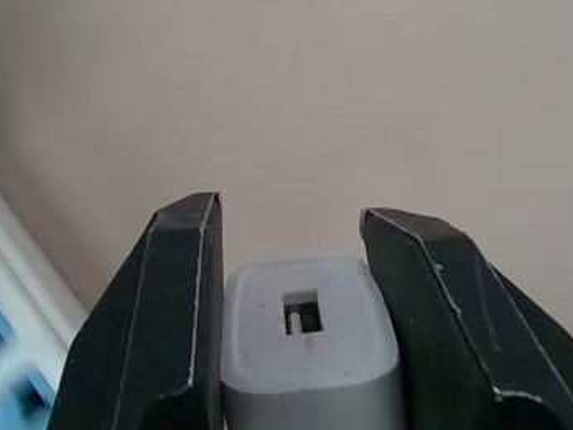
### Camera-to-white charger @ x=308, y=341 range, in mm?
Approx. 81 millimetres.

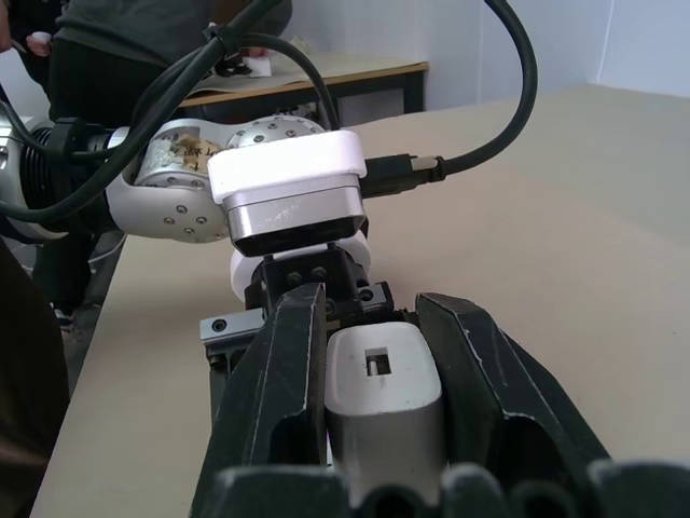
### Camera-to-white charger @ x=383, y=394 range, in mm?
Approx. 75 millimetres.

